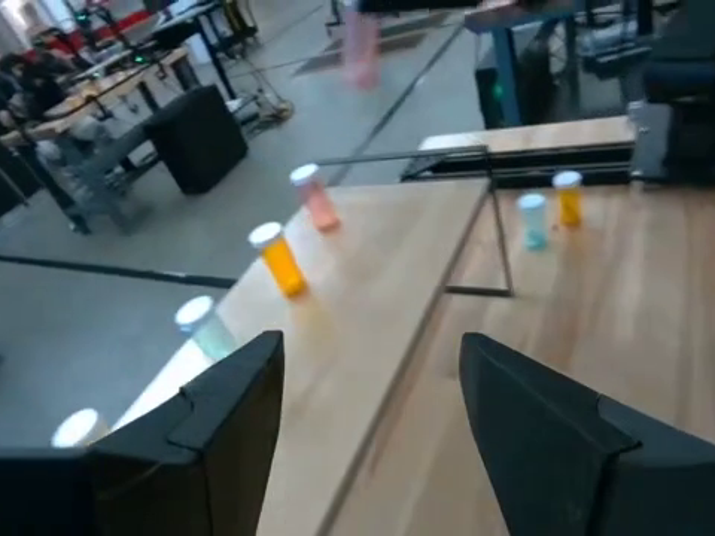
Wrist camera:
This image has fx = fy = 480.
The lateral correction needed for the yellow bottle seen at (265, 237) is to the left.
Relative to the gripper, the pink bottle seen at (306, 179) is on the left.
The distance from the camera to the yellow bottle seen at (265, 237) comes out to 37.4 centimetres.
